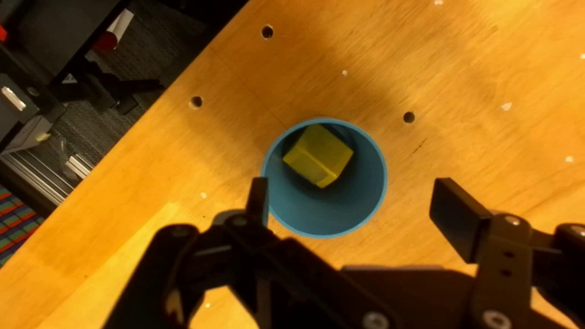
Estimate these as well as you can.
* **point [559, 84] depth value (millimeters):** 252
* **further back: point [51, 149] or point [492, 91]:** point [51, 149]
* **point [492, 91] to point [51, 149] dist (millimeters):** 1149
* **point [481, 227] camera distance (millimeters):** 125
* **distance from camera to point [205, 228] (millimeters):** 299
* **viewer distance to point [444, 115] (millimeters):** 263
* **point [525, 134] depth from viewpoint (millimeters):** 263
